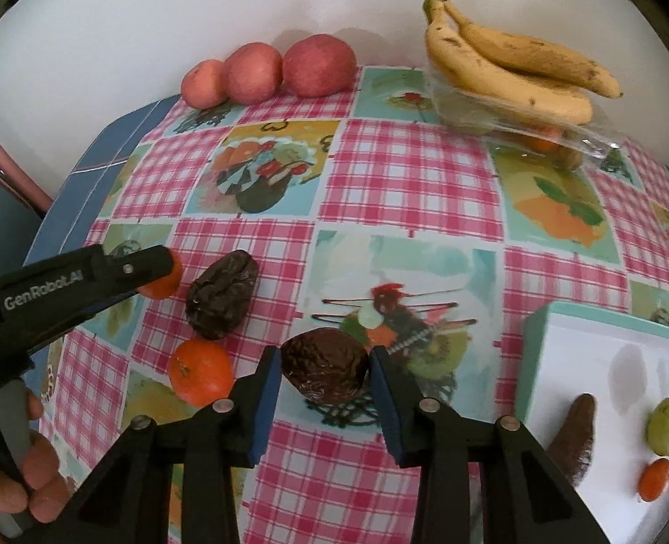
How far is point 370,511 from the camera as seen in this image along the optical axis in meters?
0.108

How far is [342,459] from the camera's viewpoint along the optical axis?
0.124 meters

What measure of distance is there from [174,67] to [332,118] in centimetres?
32.6

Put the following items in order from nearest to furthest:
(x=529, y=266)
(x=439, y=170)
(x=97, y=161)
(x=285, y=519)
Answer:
(x=285, y=519), (x=529, y=266), (x=439, y=170), (x=97, y=161)

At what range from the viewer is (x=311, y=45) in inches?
8.26

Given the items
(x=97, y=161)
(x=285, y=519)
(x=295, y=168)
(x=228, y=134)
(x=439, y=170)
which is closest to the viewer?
(x=285, y=519)

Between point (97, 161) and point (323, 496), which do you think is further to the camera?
point (97, 161)

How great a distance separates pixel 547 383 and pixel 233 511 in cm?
16.5

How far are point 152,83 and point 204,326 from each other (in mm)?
482

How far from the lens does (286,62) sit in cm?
22.5

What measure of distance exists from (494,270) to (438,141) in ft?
0.392

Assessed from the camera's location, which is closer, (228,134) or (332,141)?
(332,141)

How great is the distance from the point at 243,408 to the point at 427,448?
0.054 m

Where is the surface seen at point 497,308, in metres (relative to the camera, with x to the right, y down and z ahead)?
(0.096, 0.020, 0.143)

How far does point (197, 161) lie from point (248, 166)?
0.220 ft

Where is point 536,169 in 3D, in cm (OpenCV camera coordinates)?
(17.0, -8.7, 17.7)

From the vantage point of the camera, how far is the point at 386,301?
0.157m

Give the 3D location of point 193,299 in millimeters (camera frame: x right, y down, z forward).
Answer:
(-77, 15, 139)

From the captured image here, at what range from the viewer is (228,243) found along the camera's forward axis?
18.9 centimetres

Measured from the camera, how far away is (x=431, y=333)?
0.145 meters

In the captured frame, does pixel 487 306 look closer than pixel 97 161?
Yes

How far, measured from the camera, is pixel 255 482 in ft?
0.401

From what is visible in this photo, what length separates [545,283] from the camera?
14.0 centimetres
